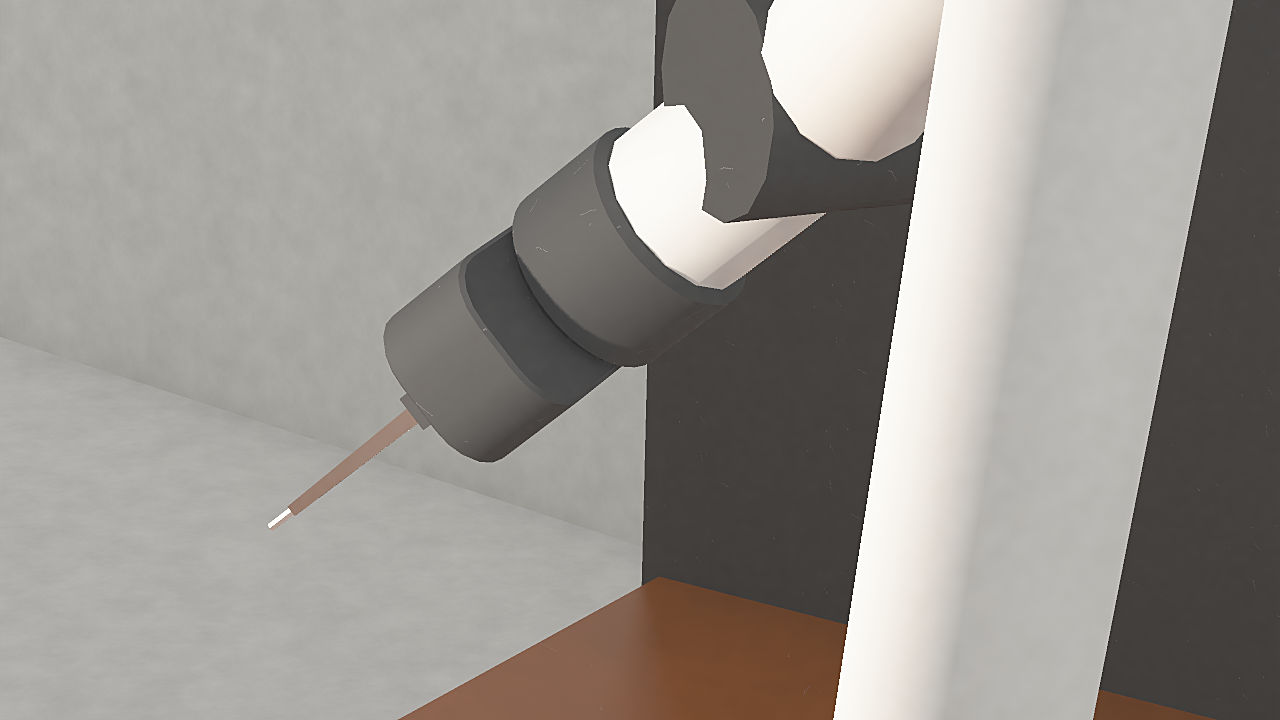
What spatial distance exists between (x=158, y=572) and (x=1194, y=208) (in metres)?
2.896

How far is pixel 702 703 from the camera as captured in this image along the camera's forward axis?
1.959 metres

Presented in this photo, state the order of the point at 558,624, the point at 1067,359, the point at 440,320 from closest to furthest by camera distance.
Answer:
the point at 1067,359, the point at 440,320, the point at 558,624

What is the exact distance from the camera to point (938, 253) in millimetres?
734

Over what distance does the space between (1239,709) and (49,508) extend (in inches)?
121.68

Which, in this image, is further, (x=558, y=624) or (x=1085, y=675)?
(x=558, y=624)

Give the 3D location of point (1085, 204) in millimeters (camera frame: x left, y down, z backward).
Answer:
(-89, -31, -715)

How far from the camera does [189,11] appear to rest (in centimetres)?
508.9

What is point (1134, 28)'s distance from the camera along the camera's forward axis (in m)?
0.698

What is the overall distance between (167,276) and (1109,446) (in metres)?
4.572

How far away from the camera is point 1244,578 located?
1923 millimetres

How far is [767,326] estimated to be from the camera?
6.730ft

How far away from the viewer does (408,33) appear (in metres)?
4.814

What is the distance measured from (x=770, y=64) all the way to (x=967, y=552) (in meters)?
0.296

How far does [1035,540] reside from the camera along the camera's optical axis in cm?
75.2

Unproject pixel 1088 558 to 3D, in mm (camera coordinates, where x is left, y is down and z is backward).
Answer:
(-95, 42, -760)

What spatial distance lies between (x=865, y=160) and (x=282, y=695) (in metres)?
3.265

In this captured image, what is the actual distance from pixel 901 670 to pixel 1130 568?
1.205m

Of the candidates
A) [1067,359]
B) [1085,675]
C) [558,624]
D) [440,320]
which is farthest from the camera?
[558,624]

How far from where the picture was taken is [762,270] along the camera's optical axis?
80.45 inches

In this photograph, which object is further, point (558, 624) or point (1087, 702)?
point (558, 624)

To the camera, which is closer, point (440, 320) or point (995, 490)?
point (995, 490)

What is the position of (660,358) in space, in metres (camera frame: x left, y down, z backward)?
(-0.012, -0.001, -2.098)
